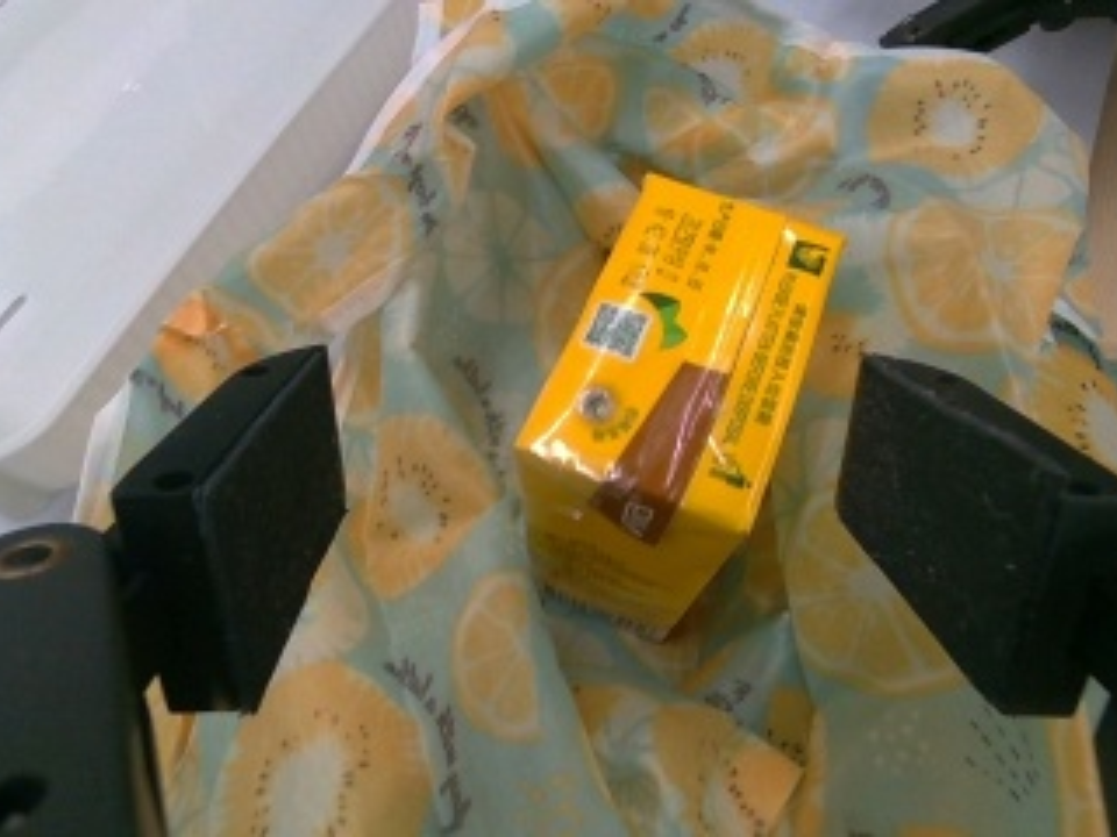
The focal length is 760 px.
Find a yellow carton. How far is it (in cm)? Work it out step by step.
Location: (685, 395)
Endpoints: (564, 353), (773, 449)
Size in the image = √((773 − 564)² + (449 − 353)²) = 230 px
True size ≈ 3.8 cm
Depth = focal length × true size ÷ size in the image = 760 × 3.8 ÷ 230 = 12.6 cm
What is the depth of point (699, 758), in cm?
14.6
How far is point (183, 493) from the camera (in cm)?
7.2
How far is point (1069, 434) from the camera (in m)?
0.158
